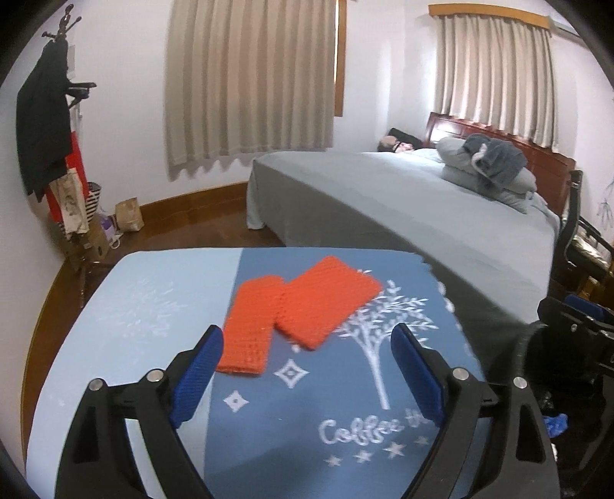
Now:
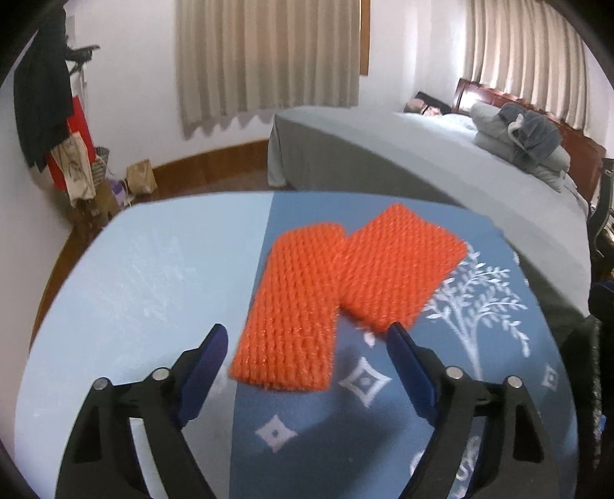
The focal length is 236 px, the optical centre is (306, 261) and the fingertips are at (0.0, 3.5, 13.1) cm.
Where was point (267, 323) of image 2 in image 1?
[231, 337]
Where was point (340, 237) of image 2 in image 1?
[281, 284]
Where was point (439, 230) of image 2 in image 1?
[360, 274]
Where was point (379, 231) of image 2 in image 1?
[311, 278]
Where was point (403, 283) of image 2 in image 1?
[321, 313]
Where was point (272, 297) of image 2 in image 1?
[234, 322]
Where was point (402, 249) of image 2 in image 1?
[326, 290]
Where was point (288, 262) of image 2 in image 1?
[244, 301]
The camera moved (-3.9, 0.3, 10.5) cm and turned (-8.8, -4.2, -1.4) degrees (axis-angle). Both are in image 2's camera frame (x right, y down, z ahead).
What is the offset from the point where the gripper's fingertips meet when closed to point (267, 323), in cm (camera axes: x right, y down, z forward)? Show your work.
Same point in image 1: (231, 337)
Lens distortion: too large to triangulate
Depth by eye ≈ 14.1 cm
Right of the camera = (x - centre x) * depth / focal length = (267 - 306) * 14.1 / 236 = -2.3 cm
Down from the camera = (y - centre y) * depth / focal length = (323 - 261) * 14.1 / 236 = 3.7 cm
Offset = (right, down, depth) - fingertips = (-2.3, 3.7, 14.1) - (0.0, 3.5, 13.1) = (-2.3, 0.2, 1.0) cm
Would closing now pinch that exact spot? maybe
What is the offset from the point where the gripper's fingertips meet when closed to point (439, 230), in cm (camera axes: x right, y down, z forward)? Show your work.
Same point in image 1: (360, 274)
Lens distortion: too large to triangulate
Depth by eye ≈ 21.7 cm
Right of the camera ≈ 14.0 cm
Down from the camera ≈ -3.2 cm
Offset = (right, down, depth) - fingertips = (14.0, -3.2, 21.7) - (0.0, 3.5, 13.1) = (14.0, -6.7, 8.6) cm
Would closing now pinch that exact spot? no
